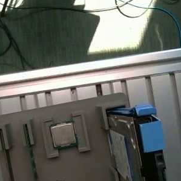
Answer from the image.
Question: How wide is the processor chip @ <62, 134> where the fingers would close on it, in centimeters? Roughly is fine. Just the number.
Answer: 3

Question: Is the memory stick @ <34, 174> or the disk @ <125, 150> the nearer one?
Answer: disk

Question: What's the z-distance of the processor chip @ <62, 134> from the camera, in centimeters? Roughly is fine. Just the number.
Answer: 35

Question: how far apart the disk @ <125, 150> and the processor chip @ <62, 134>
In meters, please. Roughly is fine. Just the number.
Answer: 0.12

